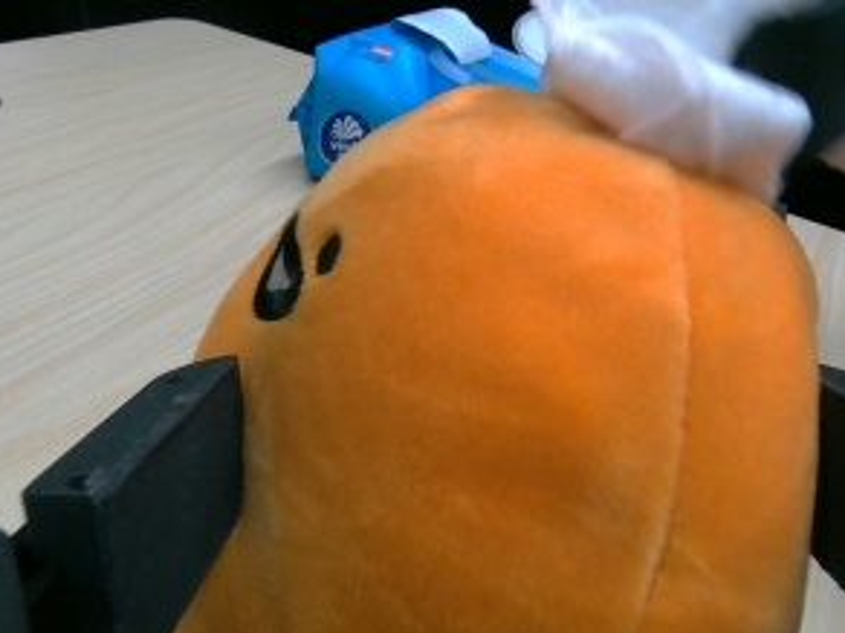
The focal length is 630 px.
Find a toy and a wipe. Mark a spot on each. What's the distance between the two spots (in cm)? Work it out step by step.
Toy: at (516, 403), depth ~ 6.6 cm
Wipe: at (661, 88), depth ~ 8.3 cm
Gap in the image plane ~ 4.6 cm
Depth gap = 8.3 - 6.6 = 1.7 cm
Distance = sqrt(gap in the image plane**2 + depth gap**2) = sqrt(4.6**2 + 1.7**2) = 4.9 cm
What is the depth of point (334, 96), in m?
0.30
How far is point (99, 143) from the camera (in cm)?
33.9
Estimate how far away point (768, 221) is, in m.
0.08
